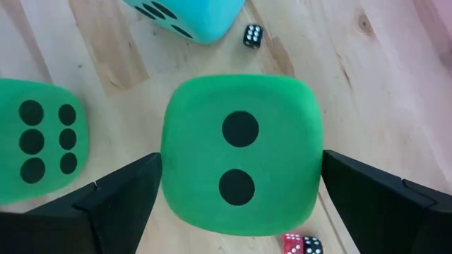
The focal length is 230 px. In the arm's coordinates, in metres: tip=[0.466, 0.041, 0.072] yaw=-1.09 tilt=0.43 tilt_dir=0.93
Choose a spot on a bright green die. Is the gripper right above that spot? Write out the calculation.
Bright green die: pixel (240, 152)
Spot straight below the gripper: (247, 165)
Offset right in the image ~ -0.003 m
Offset up in the image ~ 0.006 m
Image right, in the arm's axes = (cos(yaw), sin(yaw)) = (cos(-1.09), sin(-1.09)) = (0.462, -0.887)
Image up, in the arm's axes = (-sin(yaw), cos(yaw)) = (0.887, 0.462)
Move = offset right * image right + offset up * image up = -0.003 * (0.462, -0.887) + 0.006 * (0.887, 0.462) = (0.004, 0.005) m
Goal = tip + move = (0.466, 0.041) + (0.004, 0.005) = (0.470, 0.046) m
Length of the move = sqrt(0.004**2 + 0.005**2) = 0.006 m
Lined up (within 0.02 m)? 0.006 < 0.02, so yes
